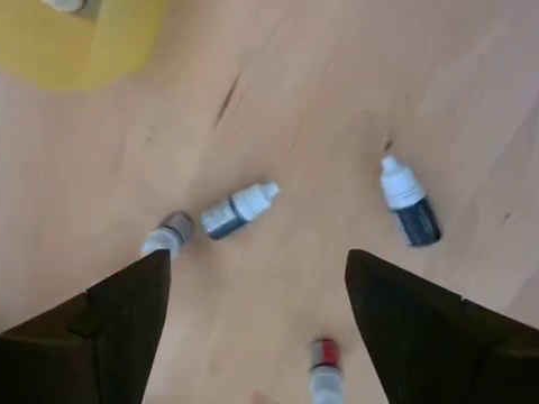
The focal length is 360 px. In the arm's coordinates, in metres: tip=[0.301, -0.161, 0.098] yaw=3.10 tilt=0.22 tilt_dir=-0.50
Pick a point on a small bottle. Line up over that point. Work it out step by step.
Small bottle: at (247, 203)
Spot straight below the gripper: (273, 198)
Gap right in the image: about -0.014 m
Gap up in the image: about -0.003 m
Image right, in the arm's axes = (cos(yaw), sin(yaw)) = (cos(3.10), sin(3.10)) = (-0.999, 0.042)
Image up, in the arm's axes = (-sin(yaw), cos(yaw)) = (-0.042, -0.999)
Move = gap right * image right + gap up * image up = -0.014 * (-0.999, 0.042) + (-0.003) * (-0.042, -0.999) = (0.014, 0.002) m
New position = tip + move = (0.301, -0.161) + (0.014, 0.002) = (0.315, -0.159) m
Length of the move = sqrt(0.014^2 + 0.002^2) = 0.014 m
Lined up already (within 0.02 m)? 0.014 < 0.02, so yes
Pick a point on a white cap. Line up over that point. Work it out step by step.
White cap: at (402, 189)
Spot straight below the gripper: (273, 198)
Gap right in the image: about 0.063 m
Gap up in the image: about 0.010 m
Image right, in the arm's axes = (cos(yaw), sin(yaw)) = (cos(3.10), sin(3.10)) = (-0.999, 0.042)
Image up, in the arm's axes = (-sin(yaw), cos(yaw)) = (-0.042, -0.999)
Move = gap right * image right + gap up * image up = 0.063 * (-0.999, 0.042) + 0.010 * (-0.042, -0.999) = (-0.063, -0.007) m
New position = tip + move = (0.301, -0.161) + (-0.063, -0.007) = (0.238, -0.168) m
Length of the move = sqrt((-0.063)^2 + (-0.007)^2) = 0.063 m
Lined up already (within 0.02 m)? 0.063 >= 0.02, so no
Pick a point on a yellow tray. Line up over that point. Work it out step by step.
Yellow tray: at (71, 51)
Spot straight below the gripper: (273, 198)
Gap right in the image: about -0.122 m
Gap up in the image: about 0.082 m
Image right, in the arm's axes = (cos(yaw), sin(yaw)) = (cos(3.10), sin(3.10)) = (-0.999, 0.042)
Image up, in the arm's axes = (-sin(yaw), cos(yaw)) = (-0.042, -0.999)
Move = gap right * image right + gap up * image up = -0.122 * (-0.999, 0.042) + 0.082 * (-0.042, -0.999) = (0.118, -0.087) m
New position = tip + move = (0.301, -0.161) + (0.118, -0.087) = (0.419, -0.248) m
Length of the move = sqrt(0.118^2 + (-0.087)^2) = 0.147 m
Lined up already (within 0.02 m)? 0.147 >= 0.02, so no
